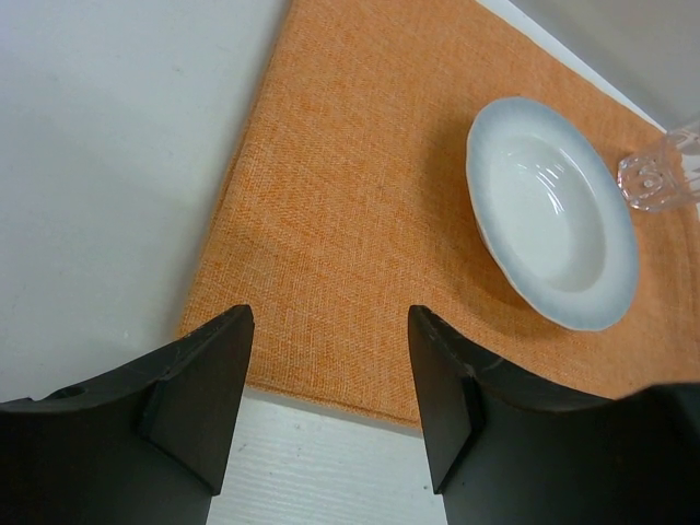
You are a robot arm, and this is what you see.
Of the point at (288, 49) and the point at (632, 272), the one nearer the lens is the point at (288, 49).
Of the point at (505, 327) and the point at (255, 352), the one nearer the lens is the point at (255, 352).
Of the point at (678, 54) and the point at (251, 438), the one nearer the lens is the point at (251, 438).
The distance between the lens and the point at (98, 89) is 21.9 centimeters.
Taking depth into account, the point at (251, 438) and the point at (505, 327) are 18.5 centimeters apart.
